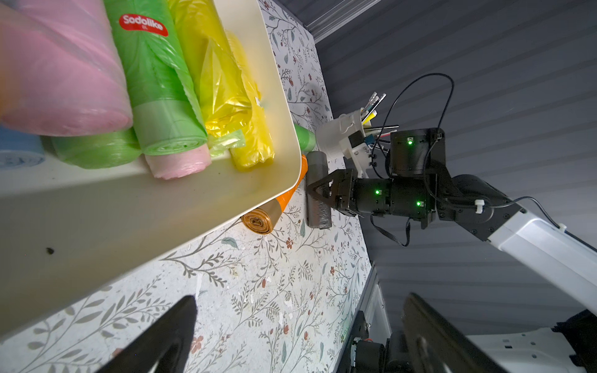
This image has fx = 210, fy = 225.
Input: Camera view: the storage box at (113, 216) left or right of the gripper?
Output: For the storage box, it's left.
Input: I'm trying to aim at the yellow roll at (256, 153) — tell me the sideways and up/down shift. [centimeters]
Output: Roughly 5.2 centimeters to the left and 0.6 centimeters up.
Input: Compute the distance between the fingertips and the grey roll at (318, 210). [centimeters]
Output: I estimate 31.1 centimeters.
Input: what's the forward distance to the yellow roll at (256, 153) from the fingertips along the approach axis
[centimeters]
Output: 18.5 centimeters more.
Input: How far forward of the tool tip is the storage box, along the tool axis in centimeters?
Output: Around 7.4 centimeters to go.
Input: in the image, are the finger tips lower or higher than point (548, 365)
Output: The finger tips are higher in the image.
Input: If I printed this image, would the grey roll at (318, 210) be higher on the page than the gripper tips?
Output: Yes.
